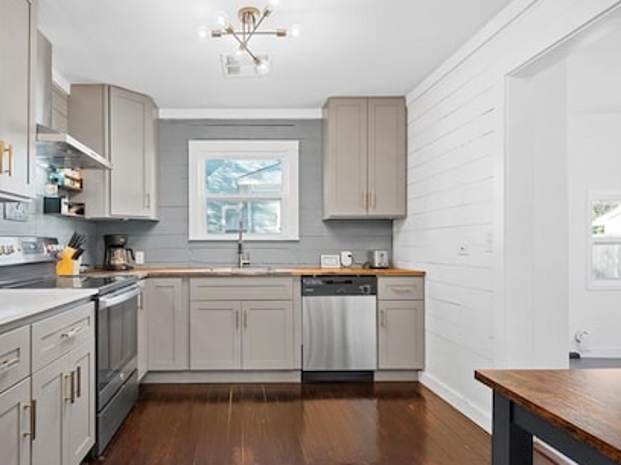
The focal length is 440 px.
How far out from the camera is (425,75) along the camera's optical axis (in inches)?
149

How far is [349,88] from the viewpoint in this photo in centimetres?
399

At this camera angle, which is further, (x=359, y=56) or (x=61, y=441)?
(x=359, y=56)

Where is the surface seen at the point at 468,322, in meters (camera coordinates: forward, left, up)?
(3.24, -1.06, -0.63)

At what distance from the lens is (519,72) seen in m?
2.76

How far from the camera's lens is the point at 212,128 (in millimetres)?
4313

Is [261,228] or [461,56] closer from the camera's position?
[461,56]

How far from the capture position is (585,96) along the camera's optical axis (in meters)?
4.79

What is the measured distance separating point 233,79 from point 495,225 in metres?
2.22

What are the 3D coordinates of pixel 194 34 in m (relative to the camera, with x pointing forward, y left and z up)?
(2.78, 0.76, 1.27)

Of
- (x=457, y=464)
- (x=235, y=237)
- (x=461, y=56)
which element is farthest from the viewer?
(x=235, y=237)

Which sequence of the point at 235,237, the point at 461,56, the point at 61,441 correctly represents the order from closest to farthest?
the point at 61,441 < the point at 461,56 < the point at 235,237

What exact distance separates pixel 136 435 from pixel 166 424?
0.23 meters

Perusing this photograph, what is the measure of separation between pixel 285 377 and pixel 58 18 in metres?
3.13

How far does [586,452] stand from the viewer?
0.87 m

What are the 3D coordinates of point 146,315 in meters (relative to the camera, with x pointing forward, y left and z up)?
(3.53, 1.38, -0.70)

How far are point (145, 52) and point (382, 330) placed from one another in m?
2.90

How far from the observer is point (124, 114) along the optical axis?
3.69 meters

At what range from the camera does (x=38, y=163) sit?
2.89 m

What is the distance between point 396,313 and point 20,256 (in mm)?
2938

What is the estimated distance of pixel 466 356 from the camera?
3.26m

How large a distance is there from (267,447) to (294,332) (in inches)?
52.3
